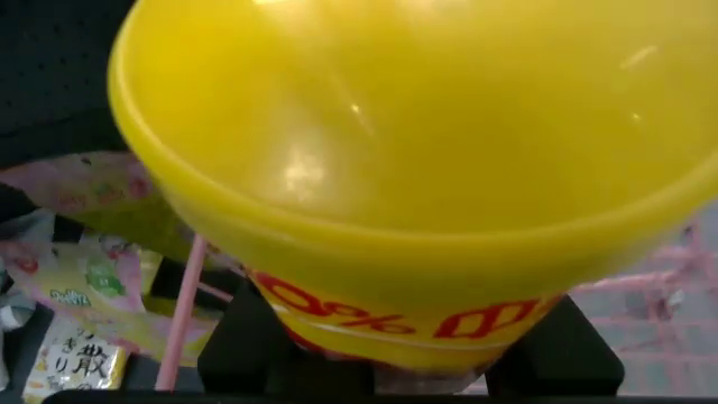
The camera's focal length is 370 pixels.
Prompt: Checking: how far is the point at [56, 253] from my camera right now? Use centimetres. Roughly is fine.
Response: Approximately 28 cm

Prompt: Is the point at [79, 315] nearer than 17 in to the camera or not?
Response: Yes

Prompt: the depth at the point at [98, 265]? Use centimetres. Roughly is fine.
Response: Approximately 26 cm

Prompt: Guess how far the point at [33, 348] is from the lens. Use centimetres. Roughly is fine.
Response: Approximately 47 cm

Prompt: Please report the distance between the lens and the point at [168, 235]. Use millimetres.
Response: Approximately 349 mm

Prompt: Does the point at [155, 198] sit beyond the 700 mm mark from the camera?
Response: No

